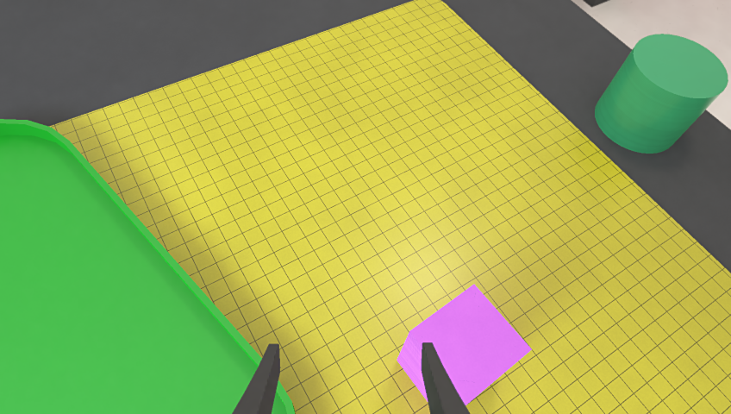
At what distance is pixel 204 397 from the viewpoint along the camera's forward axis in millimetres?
212

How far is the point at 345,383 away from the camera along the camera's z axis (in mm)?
221

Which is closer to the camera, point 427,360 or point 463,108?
point 427,360

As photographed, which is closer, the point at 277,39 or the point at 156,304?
the point at 156,304

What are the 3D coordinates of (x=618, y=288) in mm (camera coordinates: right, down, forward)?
(133, 43, 255)

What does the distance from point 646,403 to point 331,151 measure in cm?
20.7

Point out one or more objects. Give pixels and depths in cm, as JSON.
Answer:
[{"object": "cylinder", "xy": [659, 92], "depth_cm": 27.2}, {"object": "block", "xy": [465, 344], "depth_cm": 18.9}]

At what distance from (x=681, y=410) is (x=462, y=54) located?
24.8 cm

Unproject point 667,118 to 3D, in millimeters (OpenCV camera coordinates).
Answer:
(176, -51, 281)

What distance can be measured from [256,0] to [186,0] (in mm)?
51

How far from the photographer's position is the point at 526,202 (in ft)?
0.921

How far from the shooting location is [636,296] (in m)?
0.253

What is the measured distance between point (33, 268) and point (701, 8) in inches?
75.18

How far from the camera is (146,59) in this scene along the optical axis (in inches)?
12.77

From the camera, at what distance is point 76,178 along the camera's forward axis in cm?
26.7

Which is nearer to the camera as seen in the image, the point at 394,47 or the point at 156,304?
the point at 156,304

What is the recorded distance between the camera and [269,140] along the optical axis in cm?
29.3

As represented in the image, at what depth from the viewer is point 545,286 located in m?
0.253
